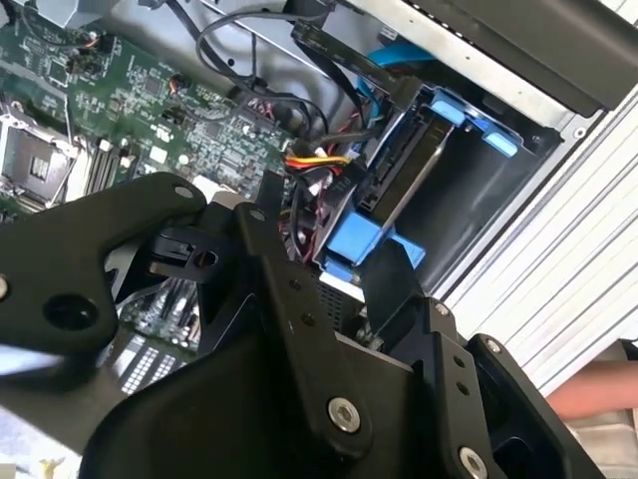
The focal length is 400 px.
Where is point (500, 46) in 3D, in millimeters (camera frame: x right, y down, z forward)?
(75, -79, 161)

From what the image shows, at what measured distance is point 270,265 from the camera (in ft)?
0.298

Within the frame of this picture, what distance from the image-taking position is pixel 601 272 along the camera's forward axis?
39.3cm

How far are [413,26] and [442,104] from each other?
0.037 metres

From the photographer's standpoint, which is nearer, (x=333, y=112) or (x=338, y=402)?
(x=338, y=402)

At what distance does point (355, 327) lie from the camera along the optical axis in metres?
0.280

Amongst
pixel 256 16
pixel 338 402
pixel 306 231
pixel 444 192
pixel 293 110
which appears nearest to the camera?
pixel 338 402

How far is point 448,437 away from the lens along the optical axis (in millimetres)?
69

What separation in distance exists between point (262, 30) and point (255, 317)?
7.79 inches

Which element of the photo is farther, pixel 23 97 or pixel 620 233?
pixel 620 233

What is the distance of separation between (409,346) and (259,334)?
0.051 m

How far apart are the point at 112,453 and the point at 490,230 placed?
192 mm

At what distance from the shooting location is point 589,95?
166 millimetres

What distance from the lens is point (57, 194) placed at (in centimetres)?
37.2

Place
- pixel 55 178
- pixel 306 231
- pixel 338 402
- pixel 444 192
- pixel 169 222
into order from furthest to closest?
1. pixel 55 178
2. pixel 306 231
3. pixel 444 192
4. pixel 169 222
5. pixel 338 402

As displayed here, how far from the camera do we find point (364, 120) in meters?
0.242

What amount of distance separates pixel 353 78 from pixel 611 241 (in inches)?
12.59

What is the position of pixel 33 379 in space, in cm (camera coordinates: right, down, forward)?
(-4.2, 2.1, 5.8)

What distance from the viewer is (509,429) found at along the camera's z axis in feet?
0.308

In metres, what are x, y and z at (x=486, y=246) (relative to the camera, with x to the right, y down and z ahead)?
(0.088, 0.004, 0.205)

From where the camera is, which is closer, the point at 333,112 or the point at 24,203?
the point at 333,112

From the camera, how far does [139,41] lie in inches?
12.54

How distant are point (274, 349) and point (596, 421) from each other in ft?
2.203
